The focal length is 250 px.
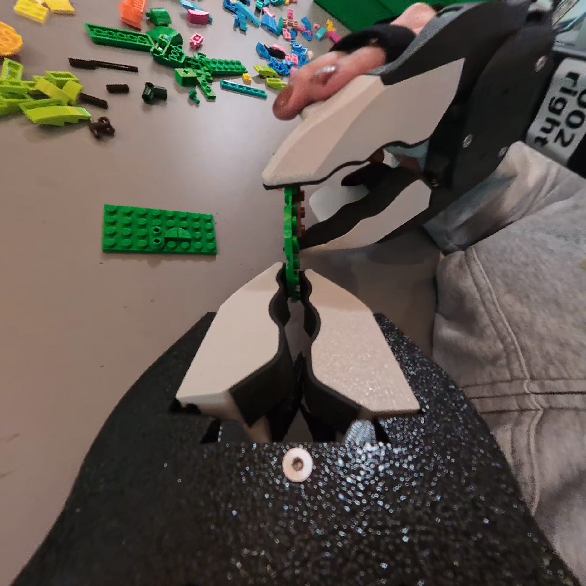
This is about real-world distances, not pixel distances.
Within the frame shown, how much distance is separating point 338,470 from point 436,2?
2.077ft

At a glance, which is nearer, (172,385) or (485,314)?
(172,385)

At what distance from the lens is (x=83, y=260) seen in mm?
142

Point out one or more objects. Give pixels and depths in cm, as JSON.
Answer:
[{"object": "grey table", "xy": [92, 315], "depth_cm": 13.4}]

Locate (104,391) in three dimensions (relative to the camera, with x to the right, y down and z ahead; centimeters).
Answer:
(-9.2, 4.8, 12.4)

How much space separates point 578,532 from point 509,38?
198 millimetres

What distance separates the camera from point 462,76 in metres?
0.103

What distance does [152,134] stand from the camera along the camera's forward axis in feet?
0.633

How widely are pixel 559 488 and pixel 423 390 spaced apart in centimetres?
10.4

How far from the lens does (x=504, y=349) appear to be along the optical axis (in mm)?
149

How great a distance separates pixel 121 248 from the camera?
0.149 m

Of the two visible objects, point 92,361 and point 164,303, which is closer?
point 92,361

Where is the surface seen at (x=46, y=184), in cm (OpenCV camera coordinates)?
(-14.6, -6.4, 14.9)

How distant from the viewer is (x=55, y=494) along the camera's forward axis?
0.345ft

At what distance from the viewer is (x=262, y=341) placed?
0.082 meters

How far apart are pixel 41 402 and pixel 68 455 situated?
26mm

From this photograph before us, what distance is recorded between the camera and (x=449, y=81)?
102 mm

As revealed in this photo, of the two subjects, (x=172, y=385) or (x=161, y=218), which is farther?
(x=161, y=218)
